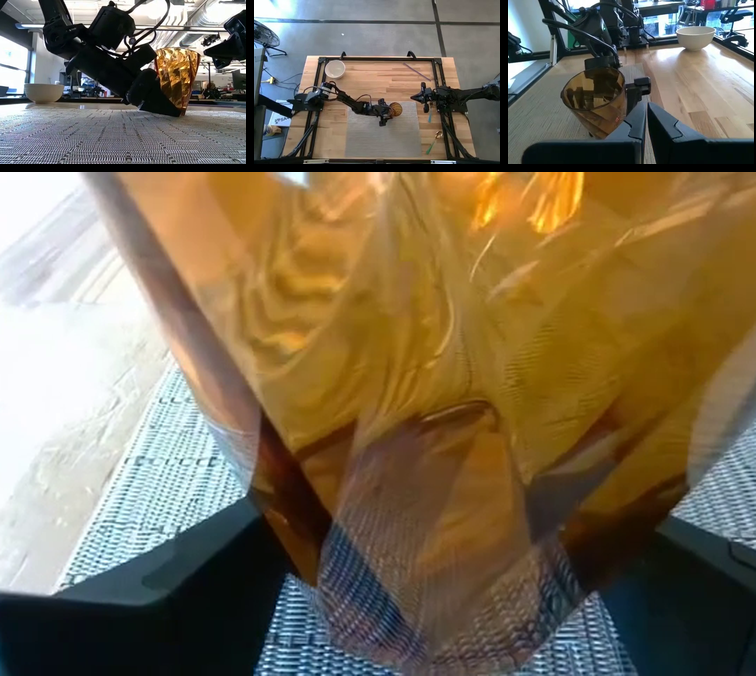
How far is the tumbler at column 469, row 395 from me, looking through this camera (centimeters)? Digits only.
6.1
